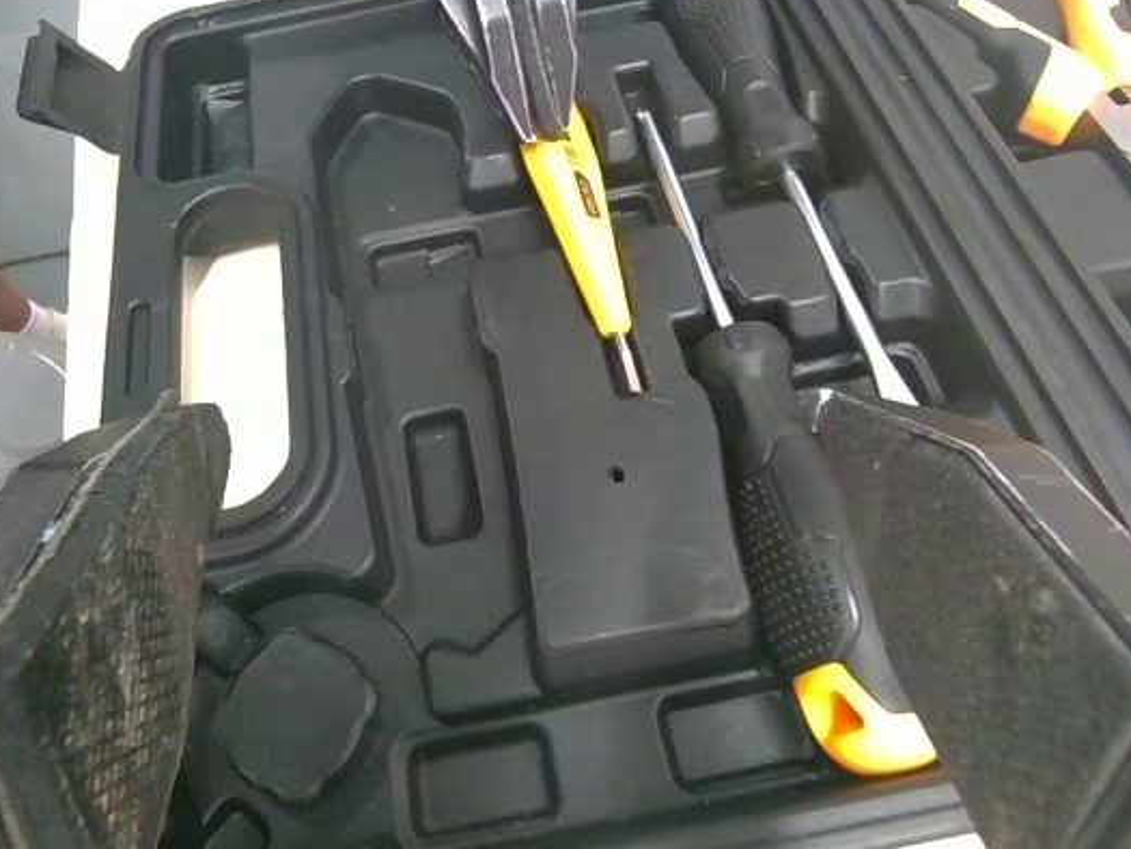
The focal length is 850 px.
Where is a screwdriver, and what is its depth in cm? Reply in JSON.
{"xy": [819, 628], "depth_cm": 14.6}
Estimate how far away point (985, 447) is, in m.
0.07
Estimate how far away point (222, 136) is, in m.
0.25
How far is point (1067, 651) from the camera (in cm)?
6.0
